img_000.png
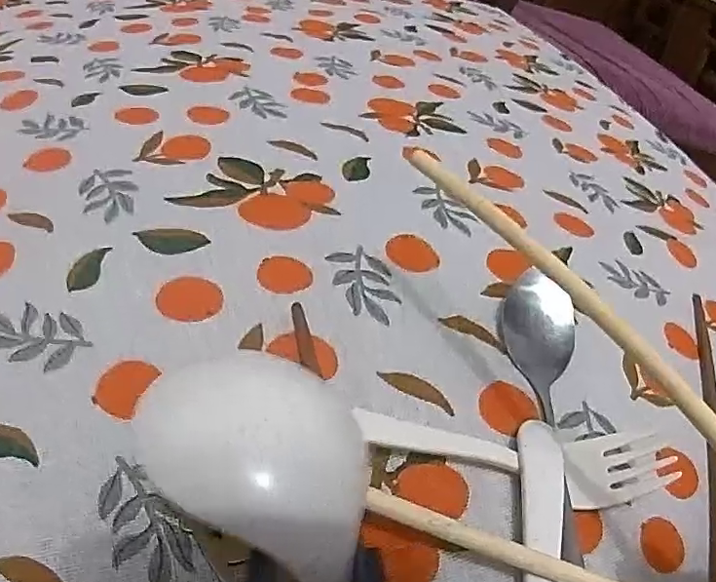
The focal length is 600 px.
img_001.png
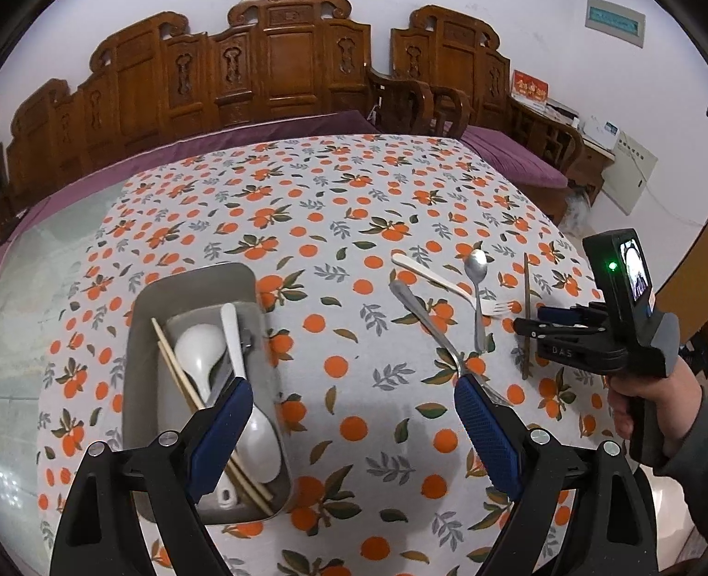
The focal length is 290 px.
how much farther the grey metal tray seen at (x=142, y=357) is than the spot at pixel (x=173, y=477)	14.2 cm.
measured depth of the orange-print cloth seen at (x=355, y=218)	38.1 cm.
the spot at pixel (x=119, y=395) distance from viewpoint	19.3 cm.
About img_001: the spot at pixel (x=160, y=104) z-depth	82.2 cm.
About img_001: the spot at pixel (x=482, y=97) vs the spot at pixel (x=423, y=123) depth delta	45.8 cm.
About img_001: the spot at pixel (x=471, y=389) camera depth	10.1 cm.
